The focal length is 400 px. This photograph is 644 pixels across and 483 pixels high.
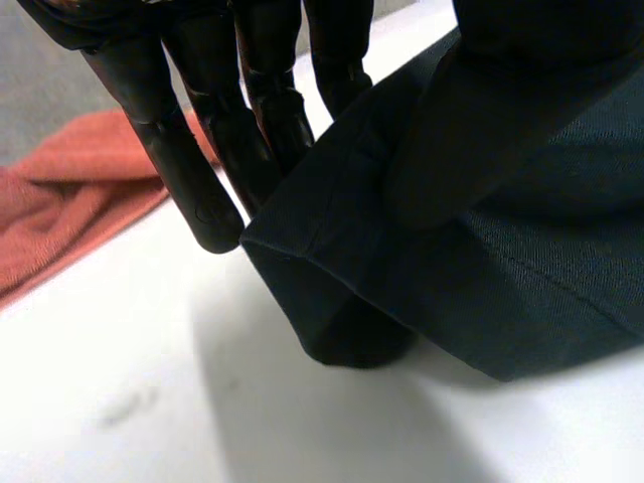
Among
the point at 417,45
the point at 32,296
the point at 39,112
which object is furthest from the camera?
the point at 39,112

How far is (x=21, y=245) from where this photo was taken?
305 mm

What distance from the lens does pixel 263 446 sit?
0.15 metres

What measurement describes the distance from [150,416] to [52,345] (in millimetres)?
98

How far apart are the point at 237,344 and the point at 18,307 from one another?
18.9 centimetres

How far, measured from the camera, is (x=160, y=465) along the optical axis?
157 mm

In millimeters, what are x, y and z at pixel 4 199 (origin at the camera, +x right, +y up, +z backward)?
(-250, 35, -307)

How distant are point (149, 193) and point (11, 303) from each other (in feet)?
0.42

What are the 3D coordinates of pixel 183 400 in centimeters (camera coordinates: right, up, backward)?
(-6.3, -7.0, -17.7)

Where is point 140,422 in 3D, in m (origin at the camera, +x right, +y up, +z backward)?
(-0.082, -0.080, -0.176)

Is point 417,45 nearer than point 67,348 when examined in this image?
No

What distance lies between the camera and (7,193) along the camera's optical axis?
30.9 centimetres

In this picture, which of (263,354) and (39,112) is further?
(39,112)

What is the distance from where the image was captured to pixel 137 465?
0.16m

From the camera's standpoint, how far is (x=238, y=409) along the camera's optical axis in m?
0.17

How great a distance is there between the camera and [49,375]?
211 millimetres

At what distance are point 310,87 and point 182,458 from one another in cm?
43.8

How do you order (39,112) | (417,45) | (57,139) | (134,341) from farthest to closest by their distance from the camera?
(39,112) > (417,45) > (57,139) > (134,341)

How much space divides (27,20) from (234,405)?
24.83 inches

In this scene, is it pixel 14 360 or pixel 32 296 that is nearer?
pixel 14 360

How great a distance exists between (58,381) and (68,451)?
0.05 m

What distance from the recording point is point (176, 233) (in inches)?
11.38

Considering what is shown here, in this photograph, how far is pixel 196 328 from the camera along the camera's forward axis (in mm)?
208
